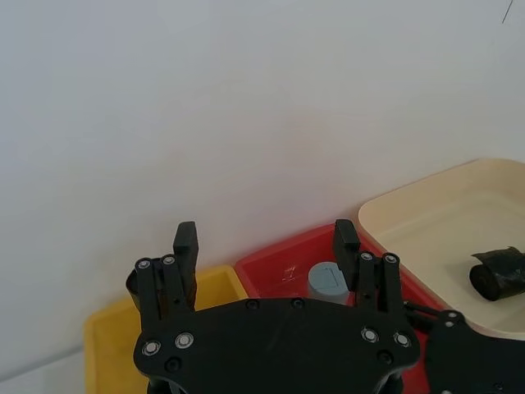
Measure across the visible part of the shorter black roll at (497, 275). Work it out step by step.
Actual span ≈ 7.2 cm
Edges: (497, 249), (497, 300)
Span in the image = 300 - 249 = 51 px
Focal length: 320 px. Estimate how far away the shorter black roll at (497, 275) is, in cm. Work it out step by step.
Distance = focal length · actual span / span in the image = 320 · 7.2 / 51 = 45.2 cm
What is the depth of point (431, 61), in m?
0.409
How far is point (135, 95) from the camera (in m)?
0.294
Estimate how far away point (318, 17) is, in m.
0.321
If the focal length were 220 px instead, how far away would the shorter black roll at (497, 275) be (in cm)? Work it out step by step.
Distance = focal length · actual span / span in the image = 220 · 7.2 / 51 = 31.1 cm
